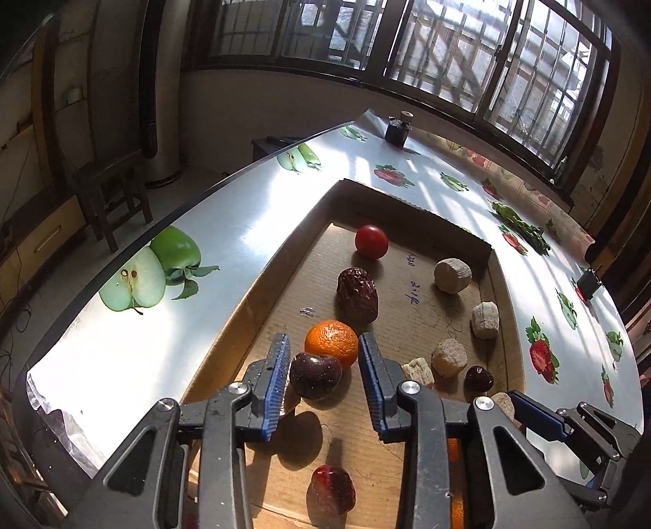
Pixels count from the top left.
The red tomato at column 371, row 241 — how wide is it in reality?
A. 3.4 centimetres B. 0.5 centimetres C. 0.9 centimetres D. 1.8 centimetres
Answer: A
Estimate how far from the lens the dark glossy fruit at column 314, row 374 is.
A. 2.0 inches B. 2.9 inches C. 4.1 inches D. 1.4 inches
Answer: C
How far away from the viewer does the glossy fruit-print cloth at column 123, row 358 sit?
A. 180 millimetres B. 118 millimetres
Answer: B
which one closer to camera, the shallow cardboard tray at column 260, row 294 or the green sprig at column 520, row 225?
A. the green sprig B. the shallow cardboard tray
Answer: B
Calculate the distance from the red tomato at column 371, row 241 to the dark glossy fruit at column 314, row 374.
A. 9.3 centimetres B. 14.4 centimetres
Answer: B
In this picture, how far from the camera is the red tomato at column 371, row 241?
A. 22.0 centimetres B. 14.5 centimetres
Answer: A
